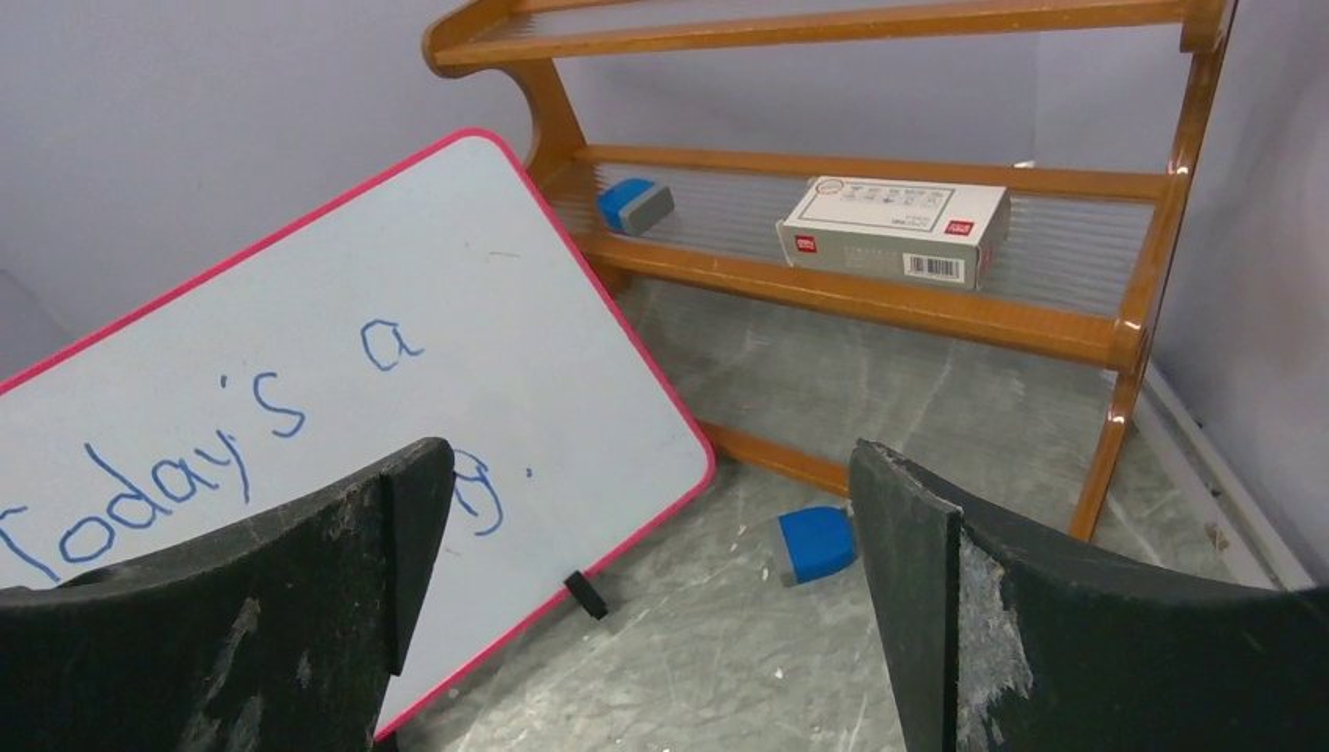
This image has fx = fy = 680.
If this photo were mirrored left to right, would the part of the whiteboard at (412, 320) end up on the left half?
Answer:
no
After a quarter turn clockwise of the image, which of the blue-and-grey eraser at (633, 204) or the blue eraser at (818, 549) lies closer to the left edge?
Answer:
the blue eraser
